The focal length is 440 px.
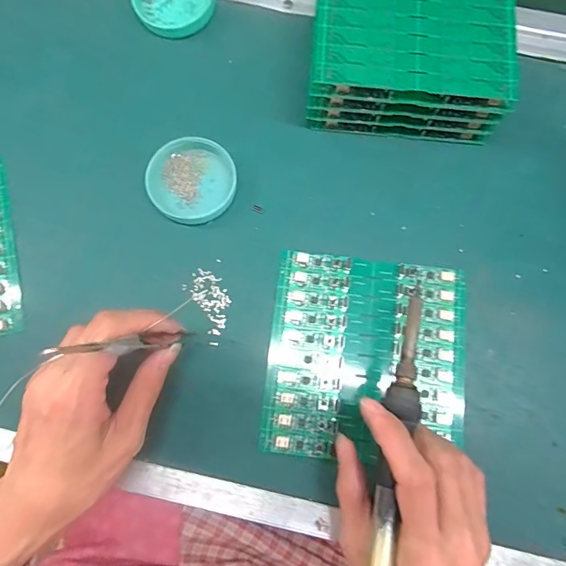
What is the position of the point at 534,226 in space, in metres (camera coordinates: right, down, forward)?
(0.188, -0.042, 0.326)

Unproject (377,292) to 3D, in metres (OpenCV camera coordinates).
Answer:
(0.068, 0.007, 0.315)

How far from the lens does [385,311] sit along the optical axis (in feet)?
1.022

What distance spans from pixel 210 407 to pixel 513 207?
265mm

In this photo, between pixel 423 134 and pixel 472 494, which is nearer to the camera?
pixel 472 494

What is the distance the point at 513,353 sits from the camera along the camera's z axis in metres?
0.308

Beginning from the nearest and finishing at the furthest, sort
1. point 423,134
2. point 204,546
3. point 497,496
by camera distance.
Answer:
point 497,496
point 423,134
point 204,546

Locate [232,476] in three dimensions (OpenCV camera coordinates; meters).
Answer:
(-0.033, 0.126, 0.285)

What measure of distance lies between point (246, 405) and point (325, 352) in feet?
0.212

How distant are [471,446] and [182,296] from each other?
22.2cm

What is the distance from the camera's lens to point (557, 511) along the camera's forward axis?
0.283 m

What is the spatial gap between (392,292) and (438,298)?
33 millimetres

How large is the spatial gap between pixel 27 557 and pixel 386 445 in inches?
7.97

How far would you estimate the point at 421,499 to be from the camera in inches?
8.41

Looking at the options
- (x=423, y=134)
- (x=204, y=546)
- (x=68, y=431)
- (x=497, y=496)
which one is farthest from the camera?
(x=204, y=546)

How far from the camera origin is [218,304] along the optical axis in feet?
1.026

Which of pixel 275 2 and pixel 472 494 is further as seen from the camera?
pixel 275 2

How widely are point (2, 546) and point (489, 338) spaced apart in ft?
1.048

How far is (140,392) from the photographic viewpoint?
25.6 centimetres

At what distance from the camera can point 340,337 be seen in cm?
30.6

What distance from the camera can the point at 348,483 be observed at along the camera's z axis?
0.256 m

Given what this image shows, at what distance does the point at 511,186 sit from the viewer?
33.3 centimetres
